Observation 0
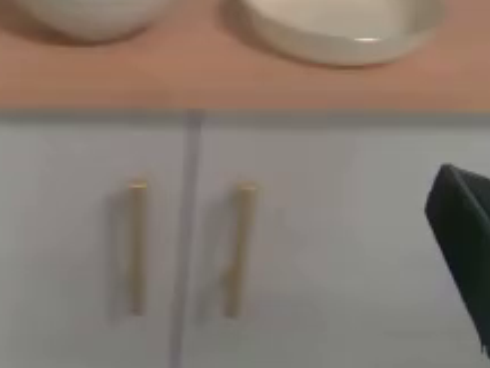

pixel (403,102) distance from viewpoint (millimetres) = 500
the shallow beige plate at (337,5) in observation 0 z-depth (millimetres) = 587
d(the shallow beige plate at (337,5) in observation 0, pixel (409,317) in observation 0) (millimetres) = 283
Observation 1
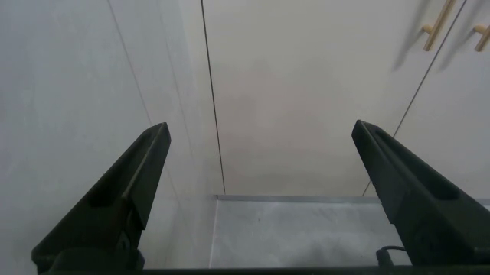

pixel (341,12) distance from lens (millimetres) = 370
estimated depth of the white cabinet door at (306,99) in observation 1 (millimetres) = 481
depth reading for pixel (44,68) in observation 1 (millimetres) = 121
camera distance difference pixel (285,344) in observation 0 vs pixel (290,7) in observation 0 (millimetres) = 123
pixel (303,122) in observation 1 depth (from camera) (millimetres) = 522
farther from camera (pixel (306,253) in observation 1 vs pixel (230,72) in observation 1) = pixel (306,253) in observation 1
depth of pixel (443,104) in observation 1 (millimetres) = 487
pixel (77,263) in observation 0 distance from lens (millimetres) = 592
